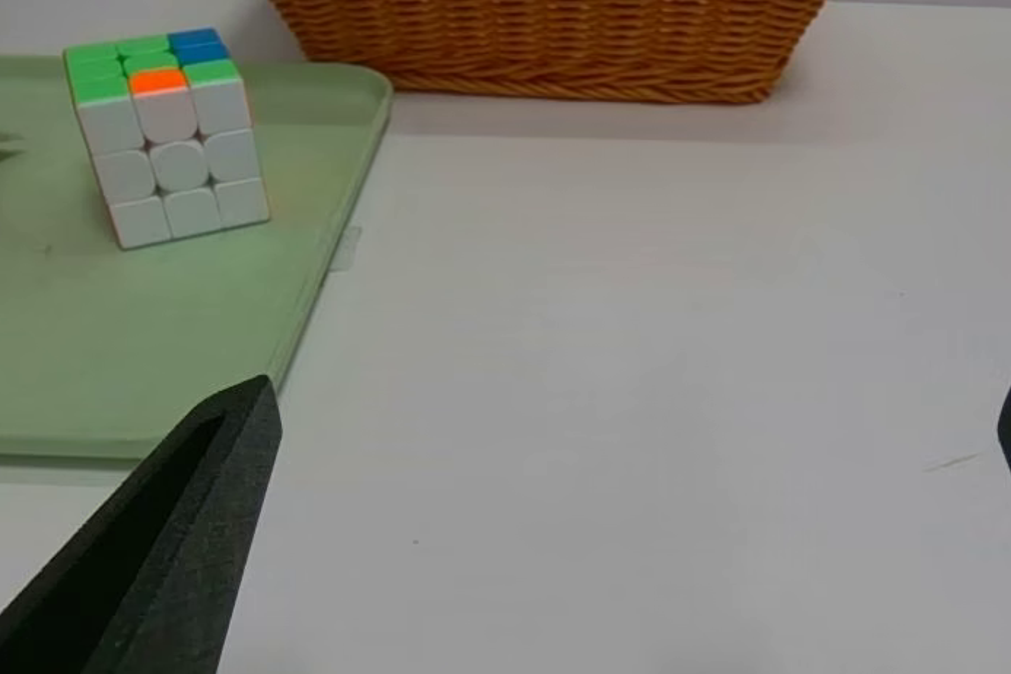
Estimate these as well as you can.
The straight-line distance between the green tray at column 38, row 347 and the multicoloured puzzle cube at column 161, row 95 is 9.2 cm.
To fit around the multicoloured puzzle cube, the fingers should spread 5.3 cm.
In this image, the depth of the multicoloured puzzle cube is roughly 31.0 cm.
